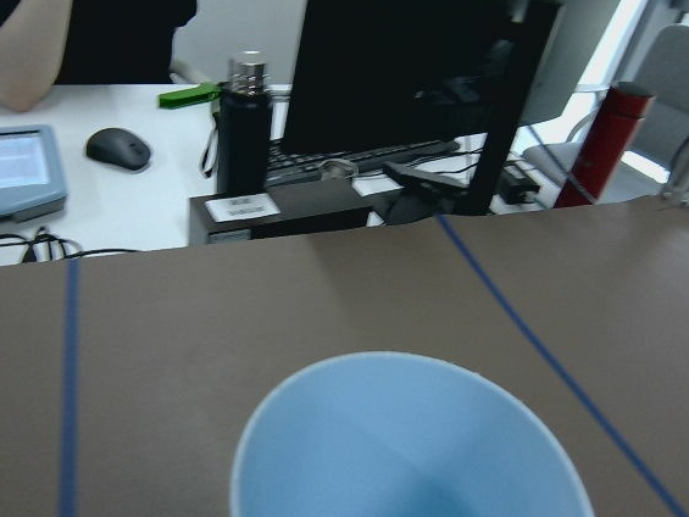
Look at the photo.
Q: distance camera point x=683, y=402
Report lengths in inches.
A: Close to 19.6 in.
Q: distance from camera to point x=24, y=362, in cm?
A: Estimated at 42.3 cm.
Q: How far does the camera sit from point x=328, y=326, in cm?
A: It's roughly 50.9 cm from the lens.
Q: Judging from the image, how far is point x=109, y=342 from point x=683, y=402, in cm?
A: 49.6 cm or so.
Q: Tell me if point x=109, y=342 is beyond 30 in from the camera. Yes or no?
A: no
